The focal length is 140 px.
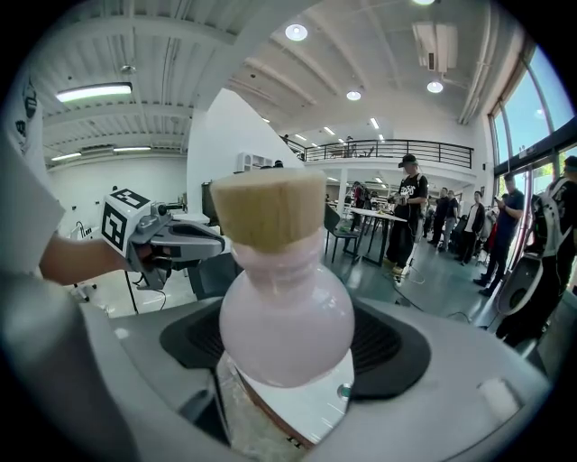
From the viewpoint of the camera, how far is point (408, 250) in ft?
5.042

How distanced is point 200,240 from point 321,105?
25.569ft

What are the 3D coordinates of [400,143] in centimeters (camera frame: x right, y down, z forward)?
(429.1, -333.0, 382.4)

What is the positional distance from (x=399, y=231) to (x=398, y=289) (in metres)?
0.798

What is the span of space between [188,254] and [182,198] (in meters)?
3.865

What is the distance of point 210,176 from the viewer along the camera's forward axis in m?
2.441

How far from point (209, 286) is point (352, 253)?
2005 mm

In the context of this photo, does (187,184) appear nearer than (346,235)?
No

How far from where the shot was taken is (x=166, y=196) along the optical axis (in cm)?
355.3

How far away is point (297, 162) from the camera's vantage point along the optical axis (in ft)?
14.957

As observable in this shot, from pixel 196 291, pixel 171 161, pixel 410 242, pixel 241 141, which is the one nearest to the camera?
pixel 196 291

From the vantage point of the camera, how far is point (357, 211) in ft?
5.362

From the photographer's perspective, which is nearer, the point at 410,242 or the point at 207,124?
the point at 410,242

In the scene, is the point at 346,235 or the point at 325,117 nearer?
the point at 346,235

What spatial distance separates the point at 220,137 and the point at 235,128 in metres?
0.532

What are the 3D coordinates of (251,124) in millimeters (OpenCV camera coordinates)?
(-993, -2813, 3028)

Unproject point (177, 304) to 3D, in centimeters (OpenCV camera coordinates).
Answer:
(-120.5, 79.8, 110.8)

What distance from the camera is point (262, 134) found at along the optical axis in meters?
3.361

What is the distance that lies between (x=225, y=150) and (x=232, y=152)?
0.168 m

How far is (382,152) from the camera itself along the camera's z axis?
4360 mm

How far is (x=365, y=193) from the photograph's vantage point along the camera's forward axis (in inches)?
150.11

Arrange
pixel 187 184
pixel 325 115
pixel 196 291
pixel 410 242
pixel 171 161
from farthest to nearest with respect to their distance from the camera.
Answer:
1. pixel 325 115
2. pixel 171 161
3. pixel 187 184
4. pixel 410 242
5. pixel 196 291

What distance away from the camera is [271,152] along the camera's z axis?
12.137 ft
